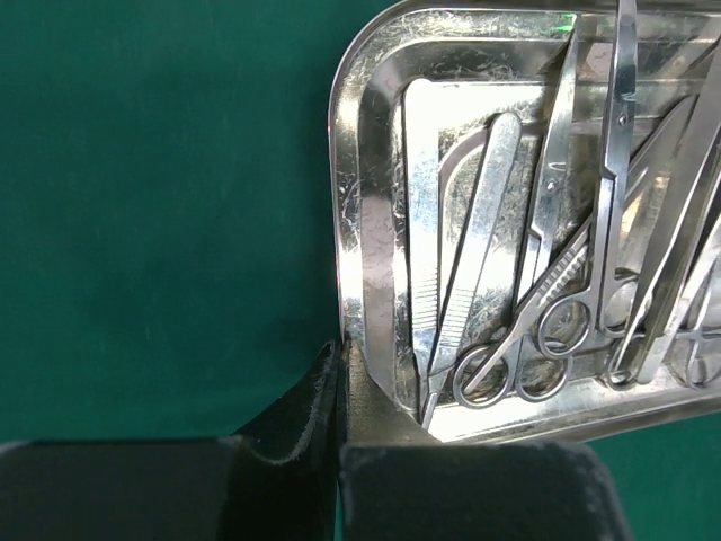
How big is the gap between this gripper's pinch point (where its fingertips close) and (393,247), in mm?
38

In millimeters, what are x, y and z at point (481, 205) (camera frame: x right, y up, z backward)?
(40, 24, -155)

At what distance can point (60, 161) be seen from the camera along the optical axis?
0.422 ft

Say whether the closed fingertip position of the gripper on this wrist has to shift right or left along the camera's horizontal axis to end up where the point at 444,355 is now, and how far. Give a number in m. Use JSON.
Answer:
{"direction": "right", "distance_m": 0.037}

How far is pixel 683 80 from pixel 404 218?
0.382ft

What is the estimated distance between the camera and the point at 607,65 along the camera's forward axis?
0.490ft

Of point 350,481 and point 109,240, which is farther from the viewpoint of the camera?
point 109,240

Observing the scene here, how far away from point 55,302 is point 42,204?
3.2cm

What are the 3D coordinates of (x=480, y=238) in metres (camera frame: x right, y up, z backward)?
(0.040, 0.013, -0.158)

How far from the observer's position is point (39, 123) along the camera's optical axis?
0.409 ft

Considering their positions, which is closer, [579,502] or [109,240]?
[579,502]

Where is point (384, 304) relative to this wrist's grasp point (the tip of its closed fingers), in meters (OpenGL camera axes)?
(0.014, 0.014, -0.008)

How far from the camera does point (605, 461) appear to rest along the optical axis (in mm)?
216

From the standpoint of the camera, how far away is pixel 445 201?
0.499 ft

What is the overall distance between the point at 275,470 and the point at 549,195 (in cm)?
14.8

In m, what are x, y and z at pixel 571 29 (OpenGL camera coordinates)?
(0.066, 0.079, -0.141)

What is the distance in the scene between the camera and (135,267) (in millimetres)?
142

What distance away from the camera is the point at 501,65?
0.465ft

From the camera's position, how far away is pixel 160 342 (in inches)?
5.97

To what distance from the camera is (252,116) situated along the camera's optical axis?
5.30 inches

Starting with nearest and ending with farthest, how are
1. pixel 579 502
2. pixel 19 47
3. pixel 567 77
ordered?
pixel 579 502 < pixel 19 47 < pixel 567 77

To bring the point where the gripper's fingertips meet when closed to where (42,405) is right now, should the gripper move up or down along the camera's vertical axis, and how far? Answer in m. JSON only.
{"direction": "down", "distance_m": 0.021}

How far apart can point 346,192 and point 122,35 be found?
3.01 inches

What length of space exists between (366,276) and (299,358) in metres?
0.042

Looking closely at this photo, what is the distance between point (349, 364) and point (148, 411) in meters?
0.089

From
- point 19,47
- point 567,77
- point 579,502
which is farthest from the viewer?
point 567,77
